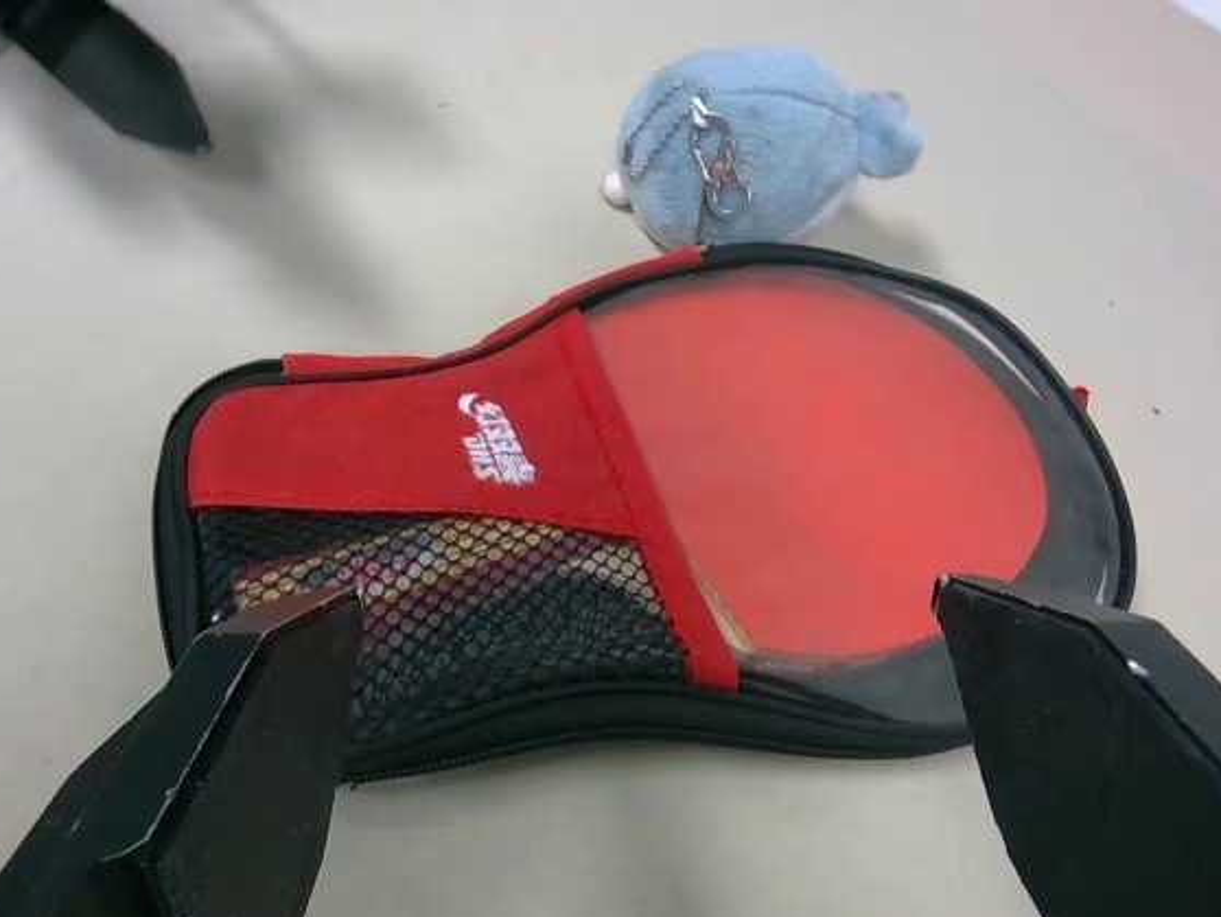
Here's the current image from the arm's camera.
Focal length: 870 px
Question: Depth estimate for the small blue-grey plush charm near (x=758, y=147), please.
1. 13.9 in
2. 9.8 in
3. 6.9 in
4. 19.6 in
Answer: 2

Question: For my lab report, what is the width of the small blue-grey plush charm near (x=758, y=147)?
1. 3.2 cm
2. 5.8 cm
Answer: 2

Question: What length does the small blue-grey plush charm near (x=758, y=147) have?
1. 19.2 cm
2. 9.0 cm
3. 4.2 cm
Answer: 2

